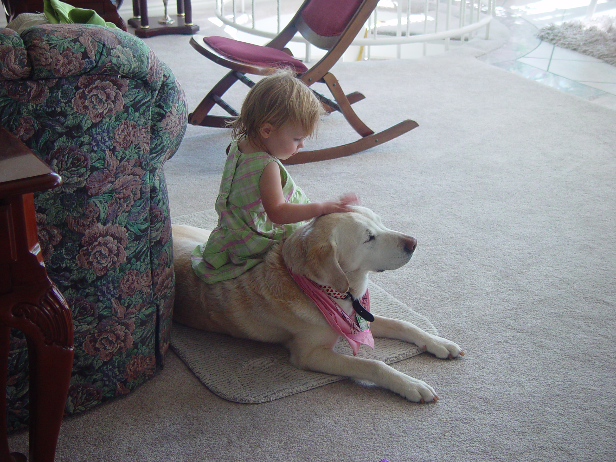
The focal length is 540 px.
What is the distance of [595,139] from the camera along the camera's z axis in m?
2.98

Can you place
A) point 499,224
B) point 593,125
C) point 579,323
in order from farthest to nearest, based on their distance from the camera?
point 593,125 > point 499,224 > point 579,323

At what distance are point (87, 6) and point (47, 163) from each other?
2.84 meters

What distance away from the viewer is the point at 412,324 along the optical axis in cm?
161

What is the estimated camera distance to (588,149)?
2871 millimetres

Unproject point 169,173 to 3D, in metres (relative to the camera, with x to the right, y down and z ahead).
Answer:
(-0.68, -0.28, 2.63)

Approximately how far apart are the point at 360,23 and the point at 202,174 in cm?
109

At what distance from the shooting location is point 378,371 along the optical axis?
1.40 m

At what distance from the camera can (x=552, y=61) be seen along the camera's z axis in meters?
4.32

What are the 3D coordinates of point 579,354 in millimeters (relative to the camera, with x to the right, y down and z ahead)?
(780, 355, 1540)

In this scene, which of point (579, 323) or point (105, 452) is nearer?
point (105, 452)

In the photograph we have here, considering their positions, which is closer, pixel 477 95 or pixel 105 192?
pixel 105 192

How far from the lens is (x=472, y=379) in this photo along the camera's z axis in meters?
1.46

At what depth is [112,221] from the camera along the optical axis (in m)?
1.19

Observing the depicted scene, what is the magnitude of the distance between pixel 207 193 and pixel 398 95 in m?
1.73

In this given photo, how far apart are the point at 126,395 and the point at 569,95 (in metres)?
3.42

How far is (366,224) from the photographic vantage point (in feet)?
4.61

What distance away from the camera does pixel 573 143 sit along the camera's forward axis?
2947 millimetres

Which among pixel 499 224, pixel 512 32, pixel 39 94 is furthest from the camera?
pixel 512 32

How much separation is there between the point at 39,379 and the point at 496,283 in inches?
57.5

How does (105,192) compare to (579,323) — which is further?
(579,323)

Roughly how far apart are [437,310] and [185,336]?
80 centimetres

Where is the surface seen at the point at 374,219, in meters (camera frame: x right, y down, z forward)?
(0.18, -0.03, 1.46)
